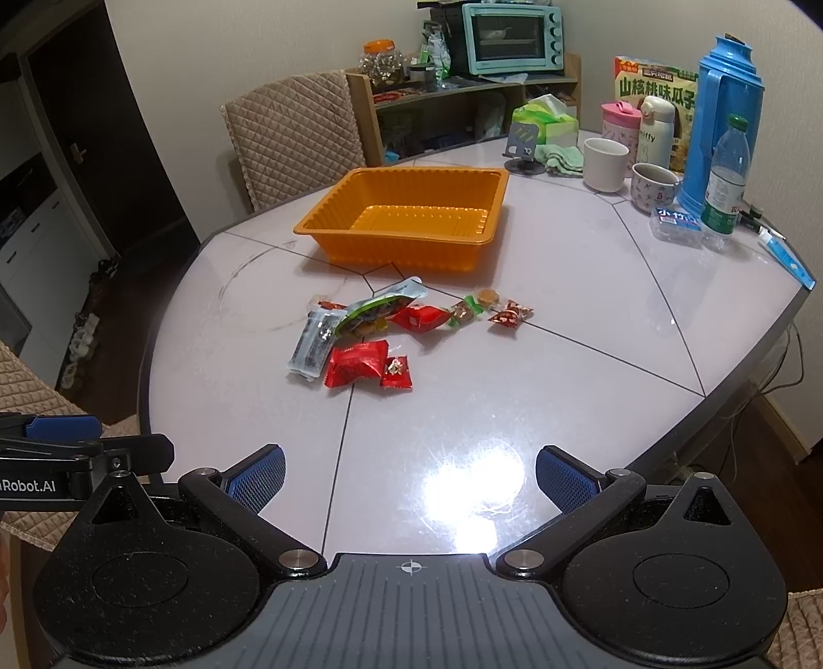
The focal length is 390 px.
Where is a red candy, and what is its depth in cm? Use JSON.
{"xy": [361, 361], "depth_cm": 37.9}
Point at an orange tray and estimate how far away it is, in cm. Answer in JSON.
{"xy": [412, 217], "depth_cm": 60.1}
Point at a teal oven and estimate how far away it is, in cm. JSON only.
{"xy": [507, 38], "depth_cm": 105.2}
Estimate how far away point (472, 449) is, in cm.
33.8
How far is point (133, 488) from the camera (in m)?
0.068
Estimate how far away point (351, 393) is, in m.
0.396
